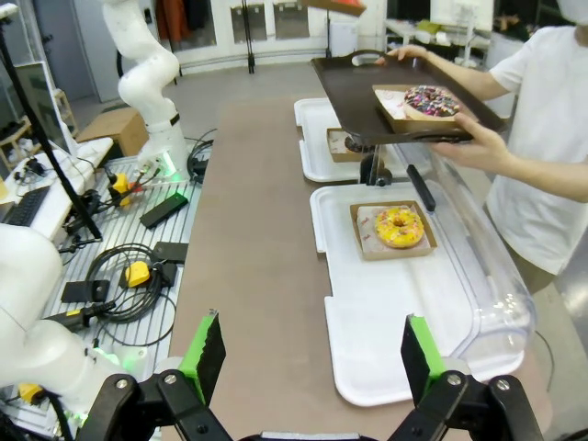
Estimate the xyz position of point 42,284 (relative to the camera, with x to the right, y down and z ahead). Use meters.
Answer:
(-0.345, 0.075, 0.359)

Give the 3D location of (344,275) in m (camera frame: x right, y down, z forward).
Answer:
(0.087, 0.080, 0.573)

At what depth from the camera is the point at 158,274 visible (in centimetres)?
76.1

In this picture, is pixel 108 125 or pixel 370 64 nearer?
pixel 370 64

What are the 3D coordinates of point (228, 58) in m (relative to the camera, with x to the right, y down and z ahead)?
(-0.882, -2.269, 3.969)

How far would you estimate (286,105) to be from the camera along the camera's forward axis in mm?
1094

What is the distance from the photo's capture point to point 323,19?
3702 millimetres

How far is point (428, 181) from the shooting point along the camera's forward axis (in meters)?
0.452

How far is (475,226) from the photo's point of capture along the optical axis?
0.393m

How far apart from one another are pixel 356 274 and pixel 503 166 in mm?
309

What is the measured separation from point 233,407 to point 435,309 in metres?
0.351

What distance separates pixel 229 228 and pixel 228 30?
158.99 inches

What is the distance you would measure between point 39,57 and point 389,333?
5227 mm

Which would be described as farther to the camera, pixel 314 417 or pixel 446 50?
pixel 446 50

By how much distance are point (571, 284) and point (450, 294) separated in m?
1.679

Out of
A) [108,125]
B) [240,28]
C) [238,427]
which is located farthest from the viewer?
[240,28]

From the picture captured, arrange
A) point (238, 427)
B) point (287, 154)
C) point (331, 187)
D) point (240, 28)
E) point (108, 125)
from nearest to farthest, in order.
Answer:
point (238, 427) → point (331, 187) → point (287, 154) → point (108, 125) → point (240, 28)

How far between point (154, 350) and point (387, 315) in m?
0.481

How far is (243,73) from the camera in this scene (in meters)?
3.884

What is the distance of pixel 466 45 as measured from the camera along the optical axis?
2.583 meters

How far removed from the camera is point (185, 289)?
57.7 centimetres

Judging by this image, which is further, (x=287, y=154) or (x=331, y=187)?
(x=287, y=154)

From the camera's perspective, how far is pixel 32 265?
0.345m
